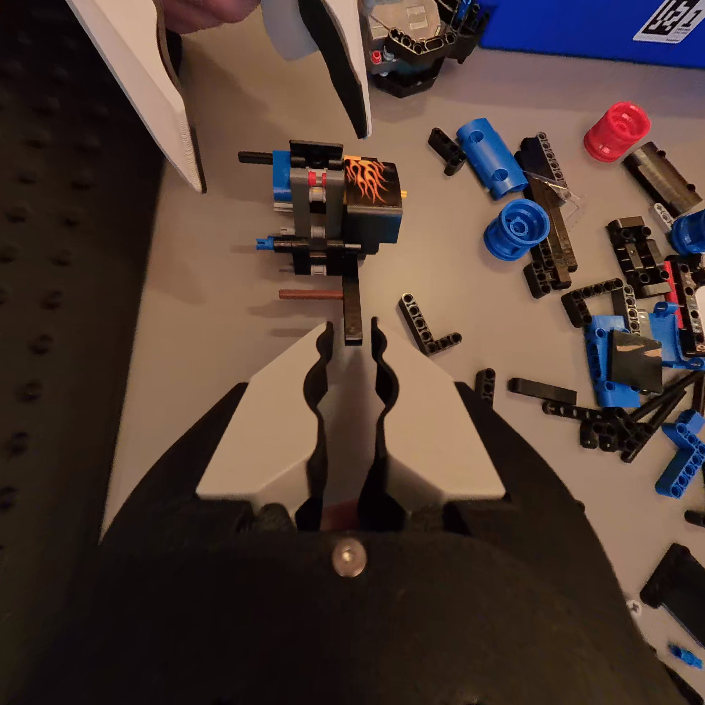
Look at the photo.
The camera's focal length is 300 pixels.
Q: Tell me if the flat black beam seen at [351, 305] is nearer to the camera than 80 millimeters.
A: No.
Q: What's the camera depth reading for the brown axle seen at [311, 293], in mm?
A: The brown axle seen at [311, 293] appears at a camera distance of 146 millimeters.
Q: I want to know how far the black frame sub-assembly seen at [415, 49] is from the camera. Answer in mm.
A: The camera sees the black frame sub-assembly seen at [415, 49] at a depth of 181 millimeters.
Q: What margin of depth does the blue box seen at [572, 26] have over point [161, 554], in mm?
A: The distance from the camera to the blue box seen at [572, 26] exceeds that to point [161, 554] by 163 millimeters.
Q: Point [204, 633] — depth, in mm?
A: In camera coordinates, point [204, 633] has a depth of 41 millimeters.
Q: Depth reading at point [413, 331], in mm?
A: The distance from the camera to point [413, 331] comes out to 173 millimeters.
